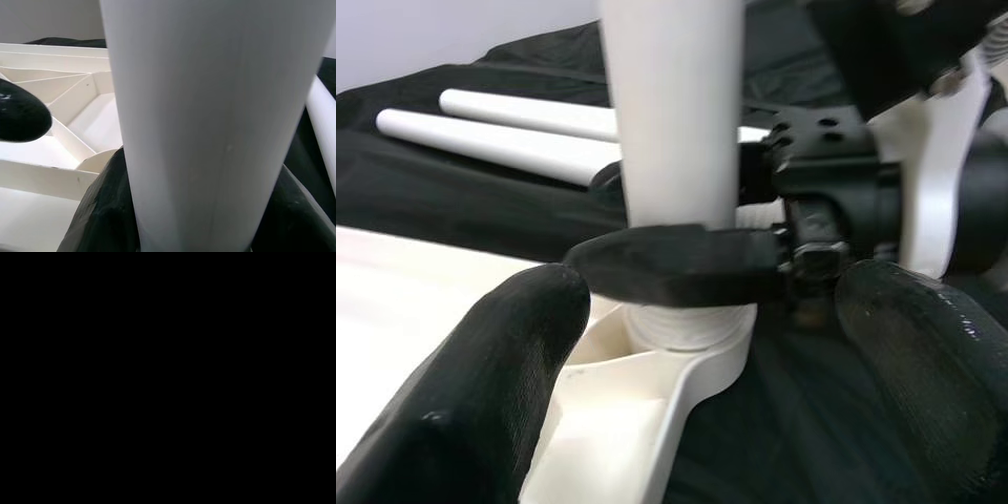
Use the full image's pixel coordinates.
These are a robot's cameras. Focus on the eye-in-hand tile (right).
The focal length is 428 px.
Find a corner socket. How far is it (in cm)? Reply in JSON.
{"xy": [683, 335], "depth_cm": 15.3}
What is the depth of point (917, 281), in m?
0.077
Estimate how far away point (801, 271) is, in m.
0.111
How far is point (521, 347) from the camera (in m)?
0.067
